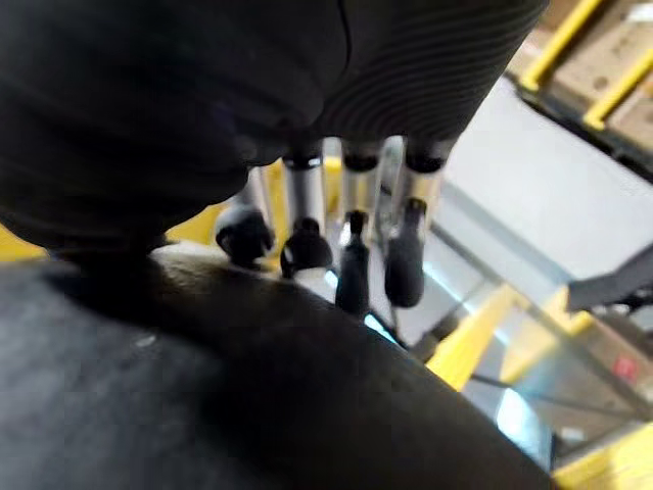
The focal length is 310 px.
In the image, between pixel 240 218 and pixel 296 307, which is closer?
pixel 296 307

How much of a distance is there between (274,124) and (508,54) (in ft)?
0.176

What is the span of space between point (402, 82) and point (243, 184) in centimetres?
4.7

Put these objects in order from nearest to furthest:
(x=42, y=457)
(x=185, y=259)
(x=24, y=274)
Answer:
(x=42, y=457), (x=24, y=274), (x=185, y=259)

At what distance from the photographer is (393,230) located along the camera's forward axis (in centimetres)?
12.3

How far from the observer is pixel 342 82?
0.262ft

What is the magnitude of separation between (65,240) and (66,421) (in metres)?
0.046

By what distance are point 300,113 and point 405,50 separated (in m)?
0.027

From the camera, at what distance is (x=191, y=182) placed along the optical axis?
2.55 inches

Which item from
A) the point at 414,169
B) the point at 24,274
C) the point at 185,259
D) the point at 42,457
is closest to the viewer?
the point at 42,457

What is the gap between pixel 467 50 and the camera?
0.068m

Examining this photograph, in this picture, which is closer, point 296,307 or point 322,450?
point 322,450

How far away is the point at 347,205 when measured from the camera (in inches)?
5.44

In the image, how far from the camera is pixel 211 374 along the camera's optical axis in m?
0.045

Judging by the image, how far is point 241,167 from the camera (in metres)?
0.071

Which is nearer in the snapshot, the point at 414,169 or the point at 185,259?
the point at 185,259

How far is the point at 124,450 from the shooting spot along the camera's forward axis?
0.038 metres

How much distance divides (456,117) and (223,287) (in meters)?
0.077

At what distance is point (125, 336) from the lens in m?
0.048

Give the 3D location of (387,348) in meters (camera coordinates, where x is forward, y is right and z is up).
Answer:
(0.070, 0.014, -0.024)

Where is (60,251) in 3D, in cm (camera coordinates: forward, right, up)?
(7.3, -6.4, -0.2)

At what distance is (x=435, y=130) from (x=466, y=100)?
14 millimetres

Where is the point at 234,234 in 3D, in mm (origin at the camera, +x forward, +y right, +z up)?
(108, -33, 4)
